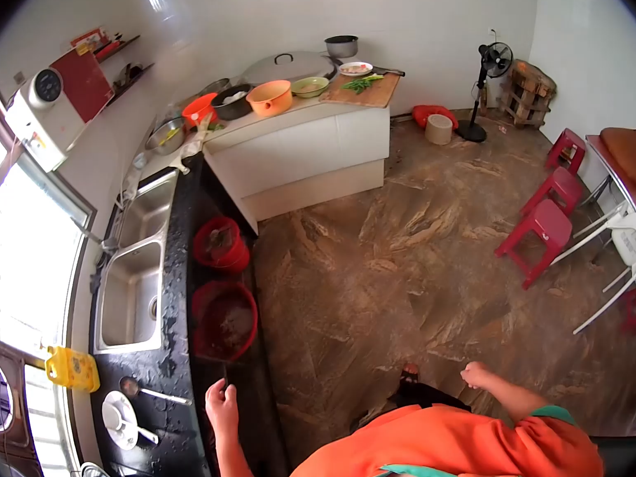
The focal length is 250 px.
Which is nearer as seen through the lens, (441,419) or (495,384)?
(441,419)

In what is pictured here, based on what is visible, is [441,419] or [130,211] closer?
[441,419]

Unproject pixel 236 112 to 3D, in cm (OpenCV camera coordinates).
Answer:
(-39.7, -61.4, 107.7)

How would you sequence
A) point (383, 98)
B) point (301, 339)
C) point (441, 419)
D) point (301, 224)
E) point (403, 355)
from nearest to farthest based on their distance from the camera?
point (441, 419), point (383, 98), point (403, 355), point (301, 339), point (301, 224)

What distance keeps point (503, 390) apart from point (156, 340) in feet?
3.024

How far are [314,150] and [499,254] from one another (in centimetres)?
131.7

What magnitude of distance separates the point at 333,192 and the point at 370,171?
28.5cm

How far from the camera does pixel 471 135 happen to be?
80.15 inches

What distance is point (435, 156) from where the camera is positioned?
189.7 centimetres

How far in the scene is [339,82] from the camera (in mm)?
1137

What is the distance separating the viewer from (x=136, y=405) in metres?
0.509

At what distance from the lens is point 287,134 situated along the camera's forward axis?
4.025ft

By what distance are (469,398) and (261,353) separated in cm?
119.3

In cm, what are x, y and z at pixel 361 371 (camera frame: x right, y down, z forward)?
(22.5, 68.7, 117.0)

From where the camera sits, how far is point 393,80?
1072mm

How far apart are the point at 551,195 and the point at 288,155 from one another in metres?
1.940

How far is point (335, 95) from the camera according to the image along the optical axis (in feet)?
3.542

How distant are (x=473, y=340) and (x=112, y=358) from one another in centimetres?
169.2

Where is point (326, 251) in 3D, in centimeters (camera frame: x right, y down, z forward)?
(5.5, 7.9, 155.5)

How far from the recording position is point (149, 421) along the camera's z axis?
48.2 cm

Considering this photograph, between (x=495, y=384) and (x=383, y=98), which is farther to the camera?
(x=383, y=98)

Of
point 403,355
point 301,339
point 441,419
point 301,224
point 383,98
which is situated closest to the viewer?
point 441,419

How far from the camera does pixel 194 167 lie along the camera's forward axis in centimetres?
101.9
